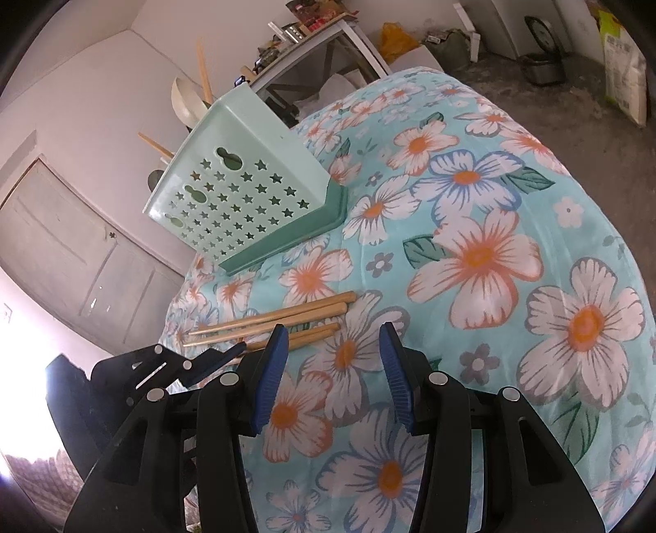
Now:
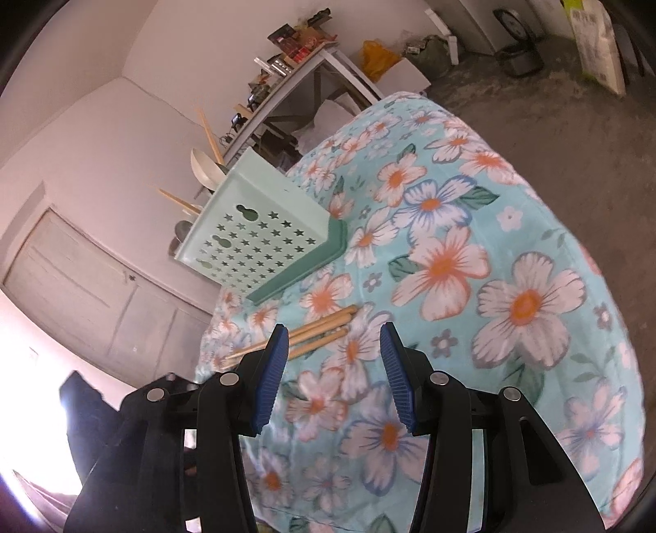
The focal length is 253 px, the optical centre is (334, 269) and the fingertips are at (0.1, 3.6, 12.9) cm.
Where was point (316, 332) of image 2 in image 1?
[296, 321]
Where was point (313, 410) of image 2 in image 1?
[285, 423]
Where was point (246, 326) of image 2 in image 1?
[214, 299]
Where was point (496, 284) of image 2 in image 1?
[552, 292]
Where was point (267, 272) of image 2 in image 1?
[246, 238]
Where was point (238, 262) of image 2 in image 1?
[212, 221]
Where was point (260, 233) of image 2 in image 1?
[241, 188]
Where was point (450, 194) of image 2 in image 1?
[493, 169]
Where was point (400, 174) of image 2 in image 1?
[424, 140]
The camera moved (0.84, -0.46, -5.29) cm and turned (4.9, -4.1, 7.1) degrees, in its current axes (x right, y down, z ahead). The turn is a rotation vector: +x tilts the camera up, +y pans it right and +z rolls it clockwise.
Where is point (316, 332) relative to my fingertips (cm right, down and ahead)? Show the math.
In image 1: (296, 321)
Lens distortion: too large to triangulate
Depth ≈ 22.1 cm
Right of the camera ≈ -1.7 cm
Down from the camera ≈ 5.7 cm
Offset = (right, down, depth) − fingertips = (-1.7, 5.7, 22.1) − (0.1, 3.6, 12.9) = (-1.8, 2.1, 9.2) cm
Would the fingertips close on that exact spot? no
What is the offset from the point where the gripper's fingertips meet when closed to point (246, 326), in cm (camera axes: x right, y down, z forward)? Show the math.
In image 1: (214, 299)
Lens distortion: small
Corrected for the turn = (214, 299) rotated by (-4.9, 4.1, -7.1) degrees = (240, 333)
Parallax in y = 333 − 326 = 7 px, too small to triangulate
Depth ≈ 32.7 cm
Right of the camera ≈ -12.2 cm
Down from the camera ≈ 7.8 cm
Offset = (right, down, depth) − fingertips = (-12.2, 7.8, 32.7) − (0.1, 3.6, 12.9) = (-12.3, 4.2, 19.8) cm
Would the fingertips close on that exact spot? no
